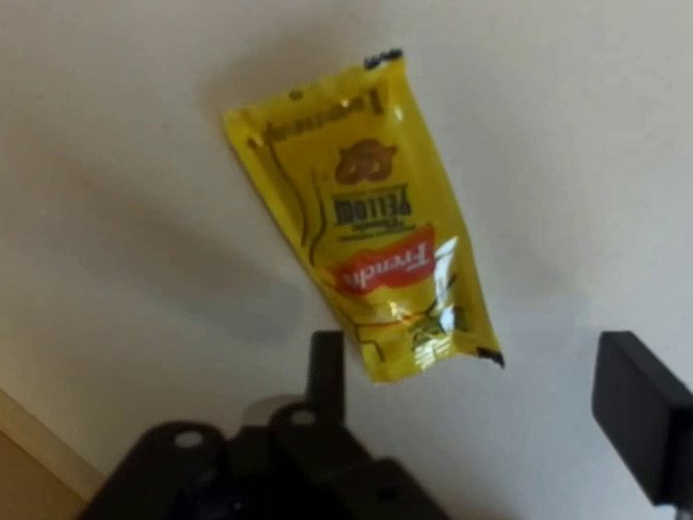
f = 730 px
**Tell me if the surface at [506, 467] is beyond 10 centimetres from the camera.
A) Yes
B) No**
A

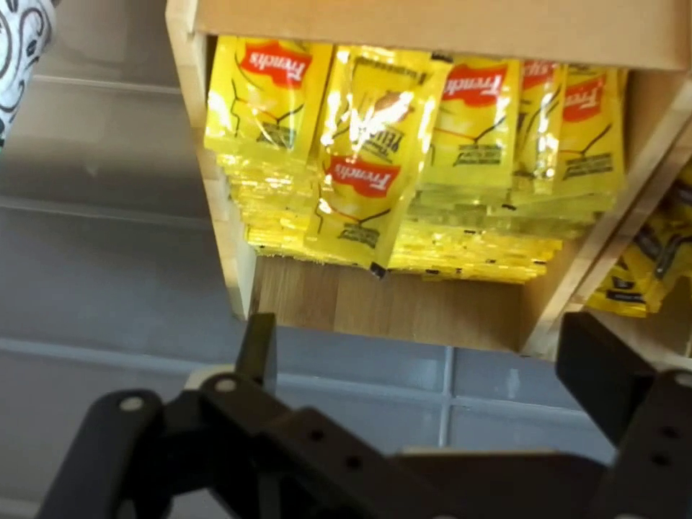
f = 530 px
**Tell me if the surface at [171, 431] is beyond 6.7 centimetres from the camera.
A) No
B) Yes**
B

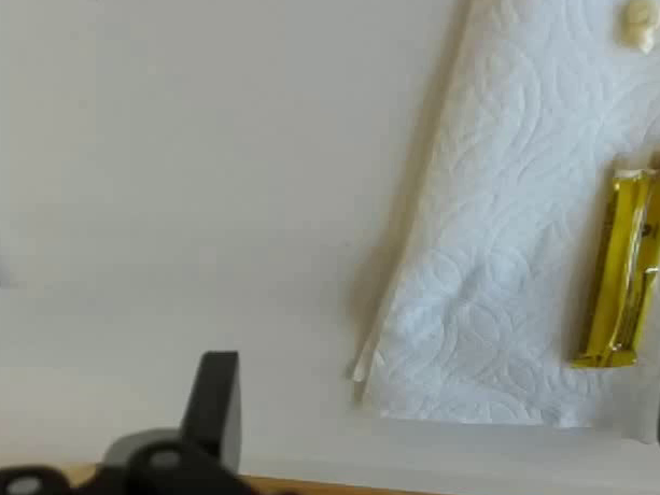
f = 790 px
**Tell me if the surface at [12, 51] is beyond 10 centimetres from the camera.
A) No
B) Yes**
B

